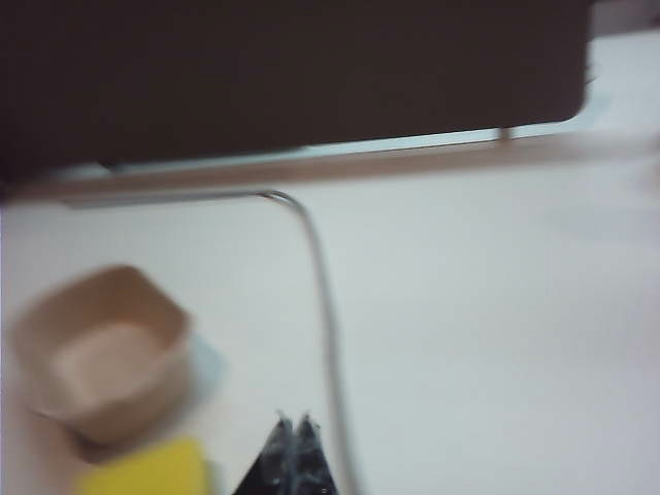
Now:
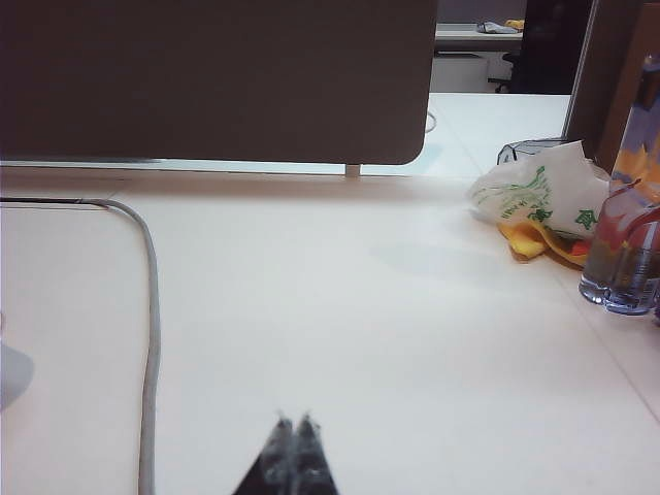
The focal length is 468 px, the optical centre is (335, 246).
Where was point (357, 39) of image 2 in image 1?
out of view
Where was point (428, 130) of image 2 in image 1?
[588, 81]
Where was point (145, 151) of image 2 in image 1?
[298, 140]
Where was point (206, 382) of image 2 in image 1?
[379, 355]
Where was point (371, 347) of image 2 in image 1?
[551, 321]
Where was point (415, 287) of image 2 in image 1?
[596, 255]
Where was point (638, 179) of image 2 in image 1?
out of view
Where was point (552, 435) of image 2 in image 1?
out of view
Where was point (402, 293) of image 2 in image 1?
[582, 262]
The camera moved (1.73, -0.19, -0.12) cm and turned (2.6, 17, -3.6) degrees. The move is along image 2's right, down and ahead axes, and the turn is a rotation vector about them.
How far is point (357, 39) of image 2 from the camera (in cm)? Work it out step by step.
Same point in image 1: out of view, so can't triangulate
Estimated depth ~ 53.7 cm
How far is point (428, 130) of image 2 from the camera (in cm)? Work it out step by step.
Same point in image 1: (588, 81)
Lens distortion: small
Corrected for the turn = (588, 81) rotated by (-2.6, -17, 3.6) degrees = (435, 131)
Disparity in x = 435 - 428 = 7 px, too small to triangulate
Estimated depth ~ 90.4 cm
